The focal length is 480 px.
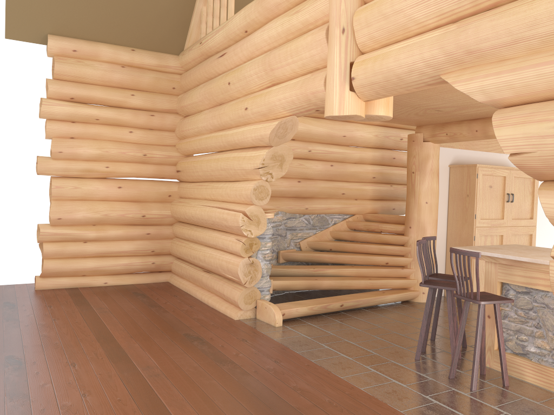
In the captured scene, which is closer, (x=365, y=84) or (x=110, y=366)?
(x=365, y=84)

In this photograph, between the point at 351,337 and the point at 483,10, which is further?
the point at 351,337

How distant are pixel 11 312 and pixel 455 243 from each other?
724cm

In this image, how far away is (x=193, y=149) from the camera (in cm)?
862

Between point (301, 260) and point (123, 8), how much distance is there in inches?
212

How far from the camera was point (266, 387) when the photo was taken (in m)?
4.47

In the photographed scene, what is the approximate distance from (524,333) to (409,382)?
4.31 feet

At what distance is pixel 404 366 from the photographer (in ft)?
16.8

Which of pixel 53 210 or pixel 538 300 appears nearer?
pixel 538 300

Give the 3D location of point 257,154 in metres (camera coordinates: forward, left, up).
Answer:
(6.56, 0.27, 0.73)

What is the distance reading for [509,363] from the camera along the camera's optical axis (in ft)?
16.3

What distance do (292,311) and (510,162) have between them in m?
5.85

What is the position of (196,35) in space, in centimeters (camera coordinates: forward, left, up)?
(897, 151, 321)

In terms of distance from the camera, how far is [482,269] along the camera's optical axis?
8473mm

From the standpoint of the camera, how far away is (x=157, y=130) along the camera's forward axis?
915 cm

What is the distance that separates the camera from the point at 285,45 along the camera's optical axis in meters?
5.72

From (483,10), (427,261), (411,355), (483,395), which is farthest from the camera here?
(427,261)

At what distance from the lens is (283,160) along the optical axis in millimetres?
6538

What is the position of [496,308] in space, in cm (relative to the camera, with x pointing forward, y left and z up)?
(465, -213, -98)

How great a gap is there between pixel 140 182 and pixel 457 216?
19.3 ft

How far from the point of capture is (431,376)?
4849 mm

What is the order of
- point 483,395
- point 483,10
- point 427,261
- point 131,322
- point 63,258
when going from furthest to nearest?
point 63,258, point 131,322, point 427,261, point 483,395, point 483,10

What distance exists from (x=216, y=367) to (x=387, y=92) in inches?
126
